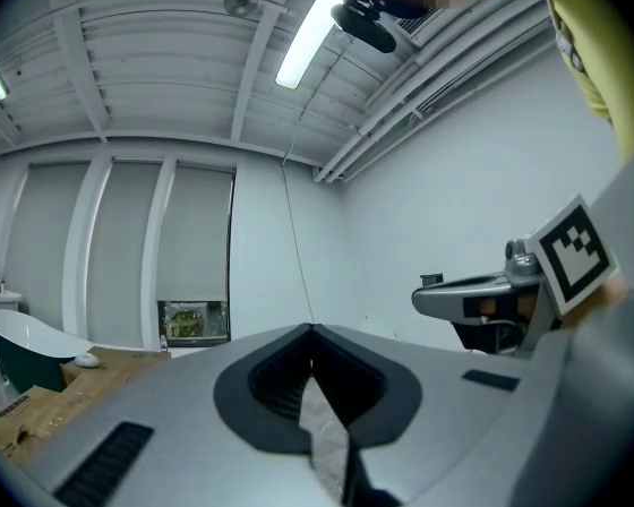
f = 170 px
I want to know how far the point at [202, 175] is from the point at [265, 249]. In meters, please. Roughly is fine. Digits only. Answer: 1.2
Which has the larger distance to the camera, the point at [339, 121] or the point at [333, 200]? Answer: point at [333, 200]
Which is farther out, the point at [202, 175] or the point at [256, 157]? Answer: point at [256, 157]
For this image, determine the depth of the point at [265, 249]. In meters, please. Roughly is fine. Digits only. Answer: 1.8
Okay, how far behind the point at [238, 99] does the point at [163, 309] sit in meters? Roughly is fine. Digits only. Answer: 0.2
